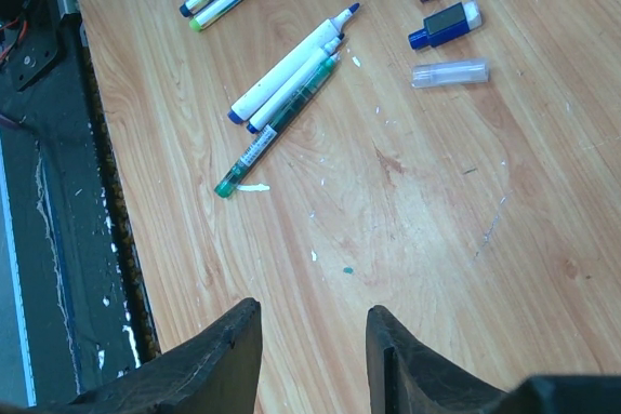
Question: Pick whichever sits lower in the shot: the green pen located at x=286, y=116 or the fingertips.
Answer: The fingertips

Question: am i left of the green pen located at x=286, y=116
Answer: No

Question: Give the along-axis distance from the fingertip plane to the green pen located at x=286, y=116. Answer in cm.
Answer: 18.3 centimeters

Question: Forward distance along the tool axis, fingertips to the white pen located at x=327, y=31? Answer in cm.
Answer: 21.5 centimeters

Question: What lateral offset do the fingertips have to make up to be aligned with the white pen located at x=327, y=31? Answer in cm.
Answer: Right: 0.3 centimeters

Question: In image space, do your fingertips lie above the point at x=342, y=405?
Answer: Yes

